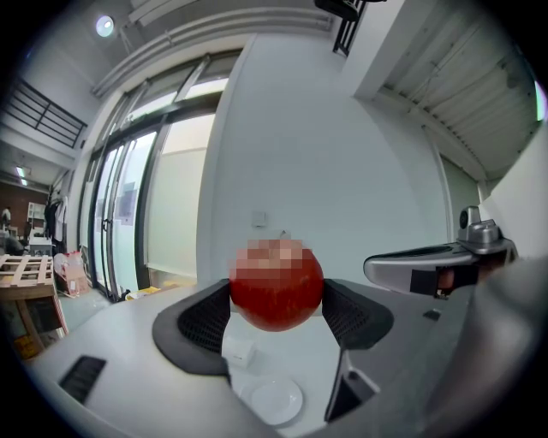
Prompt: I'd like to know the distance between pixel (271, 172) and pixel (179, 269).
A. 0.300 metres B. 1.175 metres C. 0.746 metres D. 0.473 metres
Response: B. 1.175 metres

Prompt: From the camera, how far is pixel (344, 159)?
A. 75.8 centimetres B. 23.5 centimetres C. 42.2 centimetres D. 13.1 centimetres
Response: A. 75.8 centimetres

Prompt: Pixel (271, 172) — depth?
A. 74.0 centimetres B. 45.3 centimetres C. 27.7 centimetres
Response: A. 74.0 centimetres

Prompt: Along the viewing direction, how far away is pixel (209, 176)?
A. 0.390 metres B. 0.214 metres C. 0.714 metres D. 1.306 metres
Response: C. 0.714 metres

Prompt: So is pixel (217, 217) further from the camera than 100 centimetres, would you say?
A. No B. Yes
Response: A. No

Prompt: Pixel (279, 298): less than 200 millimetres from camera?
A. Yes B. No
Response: A. Yes

